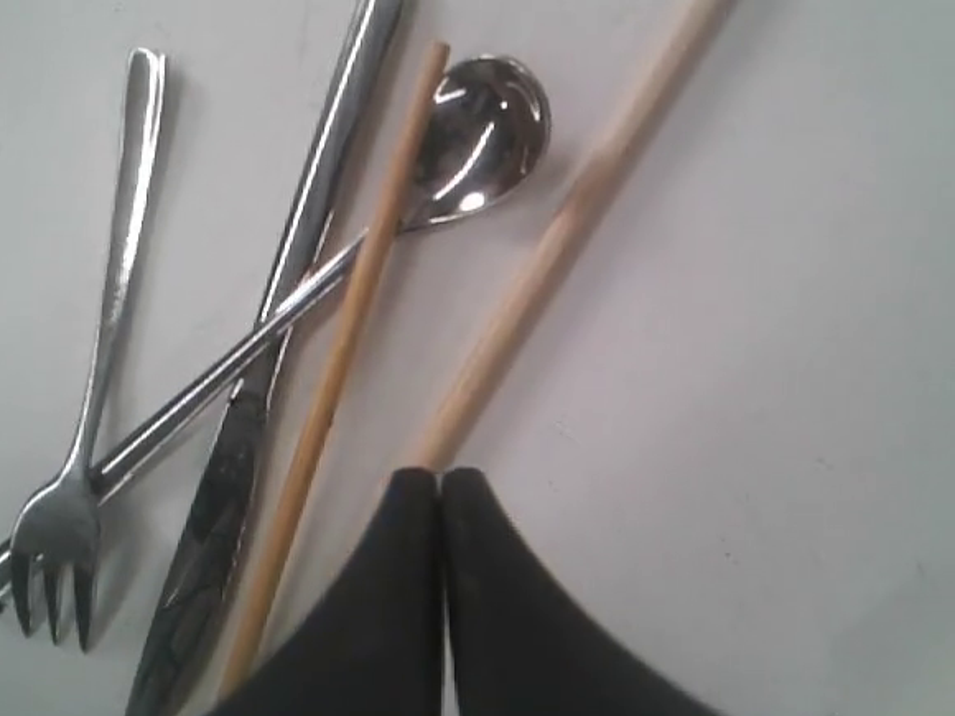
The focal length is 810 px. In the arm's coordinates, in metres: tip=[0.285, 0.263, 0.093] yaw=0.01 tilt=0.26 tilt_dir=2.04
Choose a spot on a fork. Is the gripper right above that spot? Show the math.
Fork: at (99, 379)
Going straight down, the gripper lands at: (458, 443)
Gap right in the image ≈ -0.095 m
Gap up in the image ≈ 0.014 m
Image right, in the arm's axes = (cos(yaw), sin(yaw)) = (cos(0.01), sin(0.01)) = (1.000, 0.010)
Image up, in the arm's axes = (-sin(yaw), cos(yaw)) = (-0.010, 1.000)
Move = gap right × image right + gap up × image up = -0.095 × (1.000, 0.010) + 0.014 × (-0.010, 1.000) = (-0.095, 0.013) m
New position = tip + move = (0.285, 0.263) + (-0.095, 0.013) = (0.190, 0.276) m
Distance to move = √((-0.095)² + 0.013²) = 0.096 m
Lined up (within 0.02 m)? 0.096 ≥ 0.02, so no
